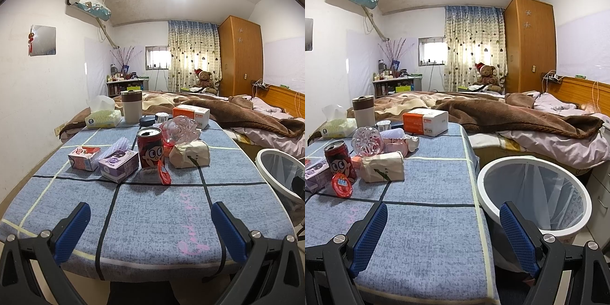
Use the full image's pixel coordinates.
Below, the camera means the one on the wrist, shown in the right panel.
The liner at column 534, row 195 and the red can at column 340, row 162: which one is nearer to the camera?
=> red can
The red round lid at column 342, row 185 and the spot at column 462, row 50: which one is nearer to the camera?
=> red round lid at column 342, row 185
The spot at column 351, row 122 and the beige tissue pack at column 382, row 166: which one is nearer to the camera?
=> beige tissue pack at column 382, row 166
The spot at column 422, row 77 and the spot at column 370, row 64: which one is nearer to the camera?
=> spot at column 370, row 64
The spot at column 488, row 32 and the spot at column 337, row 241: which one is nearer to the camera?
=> spot at column 337, row 241
